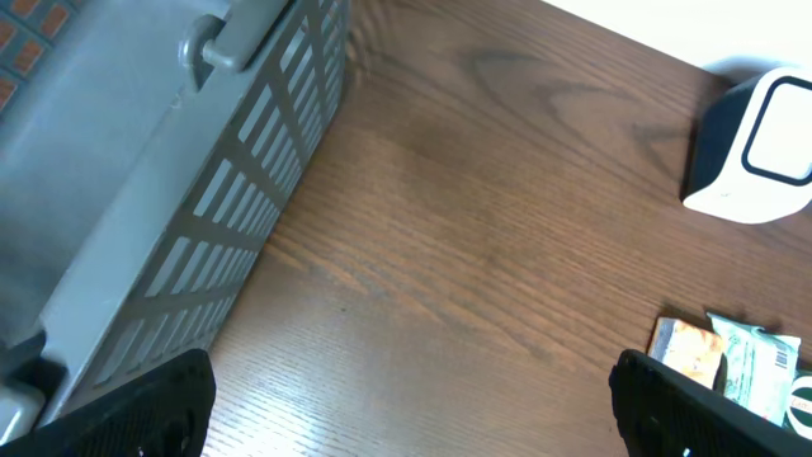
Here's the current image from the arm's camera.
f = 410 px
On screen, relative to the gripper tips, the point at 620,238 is higher.
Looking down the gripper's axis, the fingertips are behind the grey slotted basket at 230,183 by 10.3 centimeters.
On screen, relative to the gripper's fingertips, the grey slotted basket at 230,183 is higher.
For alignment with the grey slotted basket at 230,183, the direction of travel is left.
